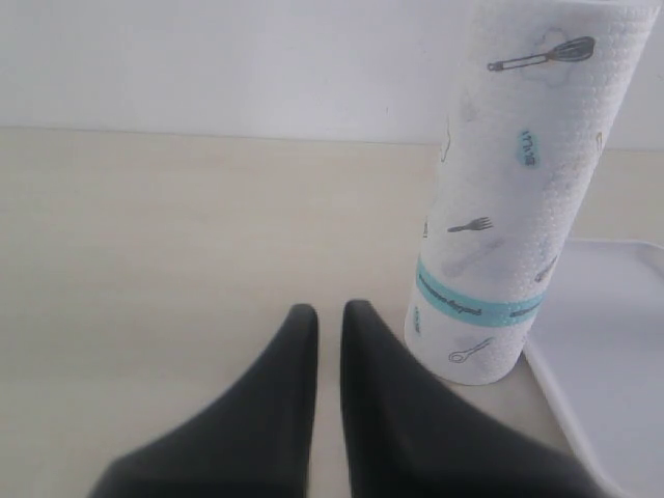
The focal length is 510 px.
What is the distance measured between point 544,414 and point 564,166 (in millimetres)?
170

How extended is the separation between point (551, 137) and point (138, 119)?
0.542 meters

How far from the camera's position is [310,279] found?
1.403 ft

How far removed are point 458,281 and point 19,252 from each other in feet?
1.181

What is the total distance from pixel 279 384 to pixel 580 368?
34.4 centimetres

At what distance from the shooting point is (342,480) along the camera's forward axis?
0.923 ft

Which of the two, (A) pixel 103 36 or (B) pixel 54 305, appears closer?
(B) pixel 54 305

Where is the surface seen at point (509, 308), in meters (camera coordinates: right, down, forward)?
(0.107, 0.049, 0.304)

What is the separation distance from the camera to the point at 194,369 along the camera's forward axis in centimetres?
33.9

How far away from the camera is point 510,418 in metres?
0.324

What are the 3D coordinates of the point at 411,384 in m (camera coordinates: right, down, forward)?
(0.013, 0.025, 0.080)

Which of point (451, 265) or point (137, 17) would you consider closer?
point (451, 265)

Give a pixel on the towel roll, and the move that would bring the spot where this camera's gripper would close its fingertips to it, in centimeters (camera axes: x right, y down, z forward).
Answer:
(514,187), offset (9.1, -5.1, 13.9)

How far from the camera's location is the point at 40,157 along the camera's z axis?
0.583 meters

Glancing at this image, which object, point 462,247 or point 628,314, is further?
point 628,314

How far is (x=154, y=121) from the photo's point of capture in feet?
2.140

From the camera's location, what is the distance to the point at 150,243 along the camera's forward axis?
1.497ft

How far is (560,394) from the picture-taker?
33.5 cm
